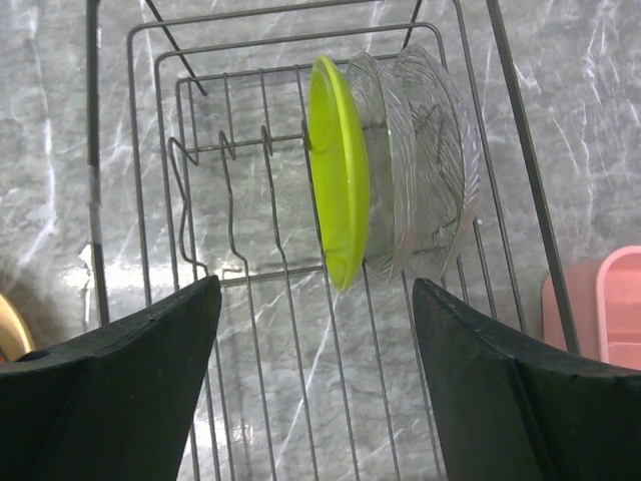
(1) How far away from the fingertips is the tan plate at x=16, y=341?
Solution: 28.5 cm
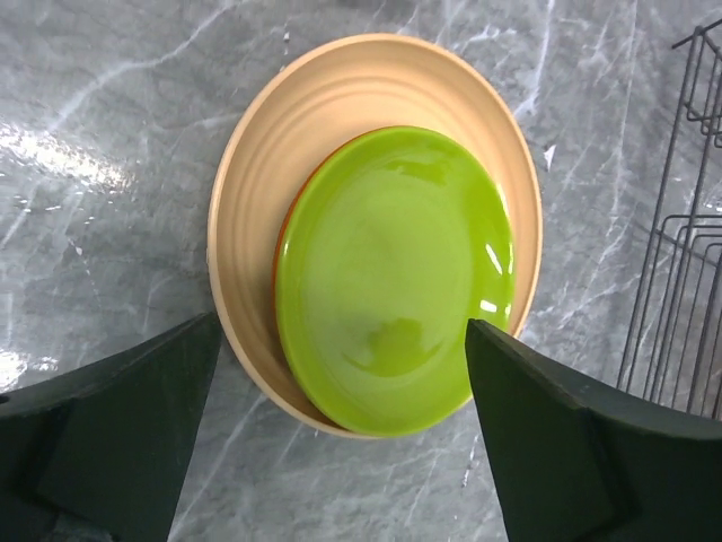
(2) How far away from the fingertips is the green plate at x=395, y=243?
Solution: 7.9 cm
